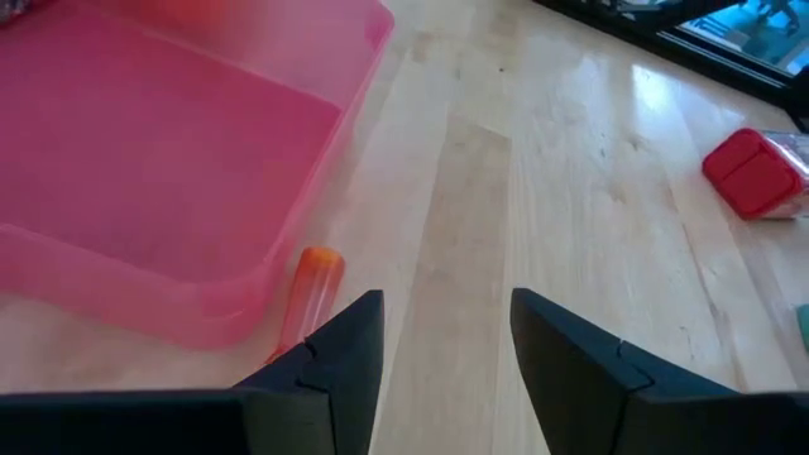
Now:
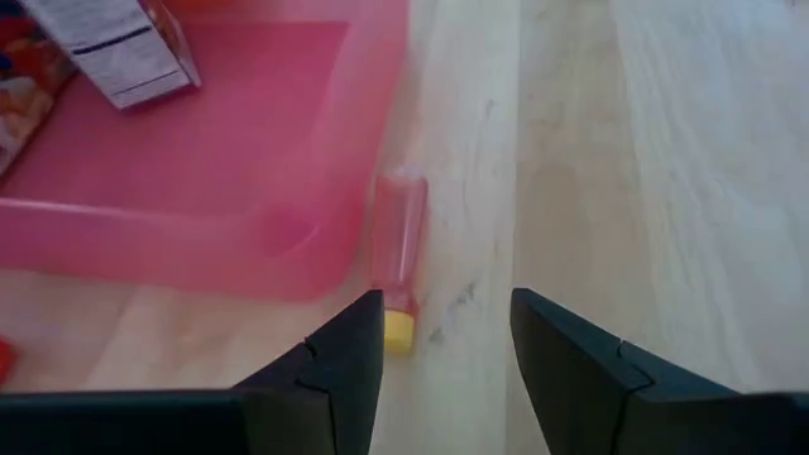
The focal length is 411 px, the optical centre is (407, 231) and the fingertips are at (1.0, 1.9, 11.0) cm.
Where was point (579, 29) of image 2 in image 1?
[483, 167]
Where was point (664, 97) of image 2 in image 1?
[529, 240]
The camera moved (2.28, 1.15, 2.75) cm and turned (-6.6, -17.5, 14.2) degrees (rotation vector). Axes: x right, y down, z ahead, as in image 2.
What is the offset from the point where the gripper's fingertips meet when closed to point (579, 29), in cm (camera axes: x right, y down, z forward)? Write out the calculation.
Same point in image 1: (483, 167)
Lens distortion: small
Corrected for the turn = (483, 167) rotated by (6.6, 17.5, -14.2) degrees = (600, 72)
Shift in y = 72 - 29 = 43 px
Pixels from centre = 72 - 231 = -159 px
Depth = (focal length * move down - pixels from centre * move ahead) / shift = (411 * 1.15 - (-159) * 2.75) / 43 = (472.65 - (-437.25)) / 43 = 909.9 / 43 = 21.2 cm
Right of the camera ~ 9.0 cm
Down from the camera ~ -10.5 cm
Offset = (right, down, depth) - fingertips = (9.0, -10.5, 21.2) - (1.0, 1.9, 11.0) = (8.0, -12.4, 10.2) cm
Between the fingers? no
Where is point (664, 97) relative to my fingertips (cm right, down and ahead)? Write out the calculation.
Same point in image 1: (529, 240)
Lens distortion: small
Corrected for the turn = (529, 240) rotated by (6.6, 17.5, -14.2) degrees = (677, 138)
Shift in y = 138 - 97 = 41 px
Pixels from centre = 138 - 231 = -93 px
Depth = (focal length * move down - pixels from centre * move ahead) / shift = (411 * 1.15 - (-93) * 2.75) / 41 = (472.65 - (-255.75)) / 41 = 728.4 / 41 = 17.8 cm
Right of the camera ~ 11.3 cm
Down from the camera ~ -5.9 cm
Offset = (right, down, depth) - fingertips = (11.3, -5.9, 17.8) - (1.0, 1.9, 11.0) = (10.3, -7.8, 6.8) cm
Between the fingers? no
